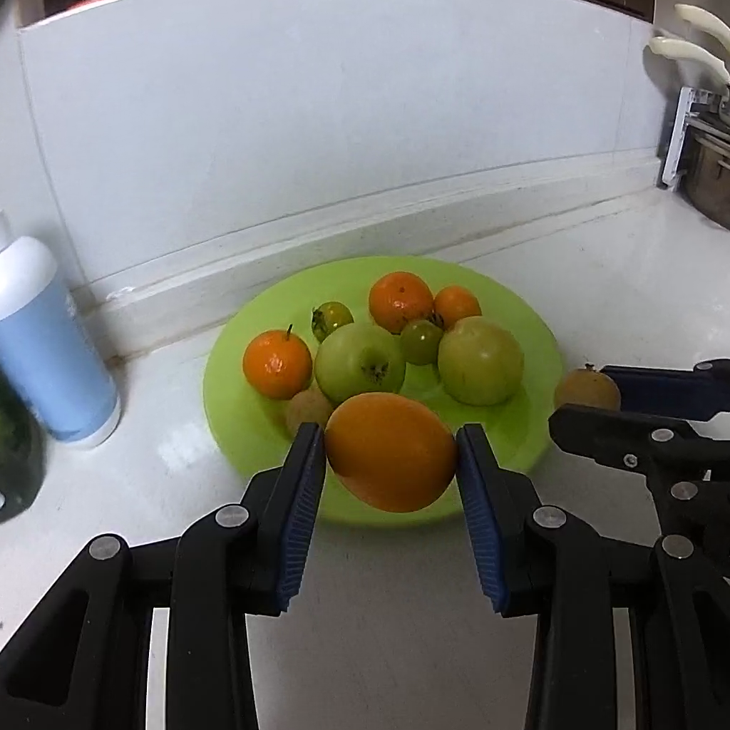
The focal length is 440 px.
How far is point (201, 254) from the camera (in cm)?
30.0
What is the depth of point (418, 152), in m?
0.350
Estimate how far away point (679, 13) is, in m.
0.338
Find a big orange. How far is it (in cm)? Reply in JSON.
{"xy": [392, 451], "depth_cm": 10.8}
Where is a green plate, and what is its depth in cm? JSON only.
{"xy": [510, 446], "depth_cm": 21.9}
